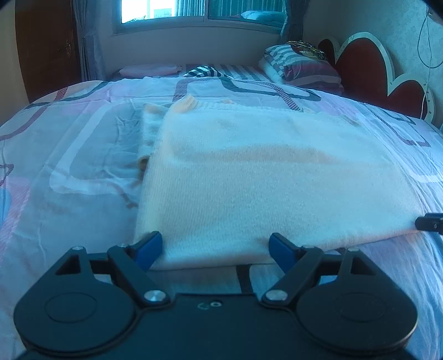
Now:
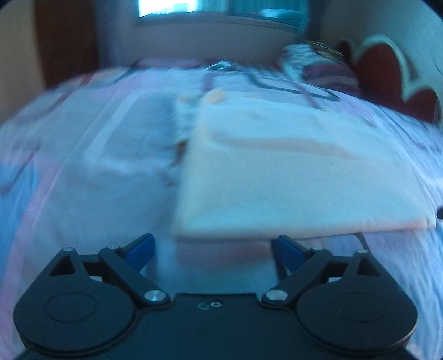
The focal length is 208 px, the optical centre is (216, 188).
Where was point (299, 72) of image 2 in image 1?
[281, 73]
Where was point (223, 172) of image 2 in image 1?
[186, 190]
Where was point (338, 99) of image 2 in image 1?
[318, 98]
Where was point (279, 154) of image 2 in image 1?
[250, 164]
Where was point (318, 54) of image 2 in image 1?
[300, 53]
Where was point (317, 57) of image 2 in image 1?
[299, 57]
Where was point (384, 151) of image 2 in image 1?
[369, 151]
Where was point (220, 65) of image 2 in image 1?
[199, 70]
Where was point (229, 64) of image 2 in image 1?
[207, 69]
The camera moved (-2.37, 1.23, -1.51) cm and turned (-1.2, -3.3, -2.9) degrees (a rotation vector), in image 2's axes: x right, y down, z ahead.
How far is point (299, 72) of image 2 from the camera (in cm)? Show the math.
In image 1: (281, 73)
Lens distortion: too large to triangulate
Depth by eye ≈ 126.8 cm
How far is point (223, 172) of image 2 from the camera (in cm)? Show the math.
In image 1: (186, 190)
Lens distortion: small
Without the rotation = (186, 190) rotated by (1.2, 3.3, 2.9) degrees = (198, 184)
Shift in x = 198 − 223 = -25 px
Pixels from centre = 198 − 216 = -18 px
Depth = (focal length × move right − pixels from centre × move ahead) / shift = (208 × (-2.37) − (-18) × (-1.51)) / (-25) = (-492.96 − 27.18) / (-25) = -520.14 / (-25) = 20.8 cm
